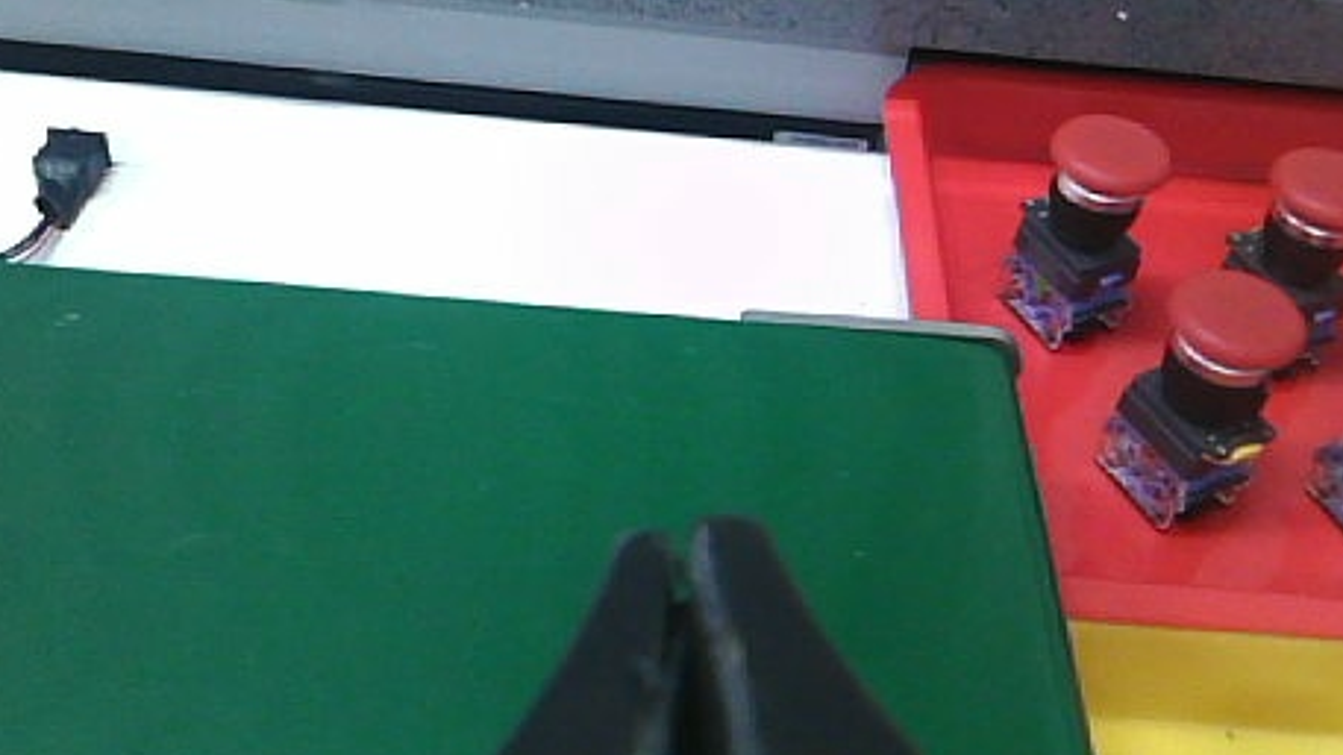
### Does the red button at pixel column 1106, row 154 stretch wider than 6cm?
No

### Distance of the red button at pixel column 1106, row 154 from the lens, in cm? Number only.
46.1

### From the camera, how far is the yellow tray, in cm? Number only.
39.5

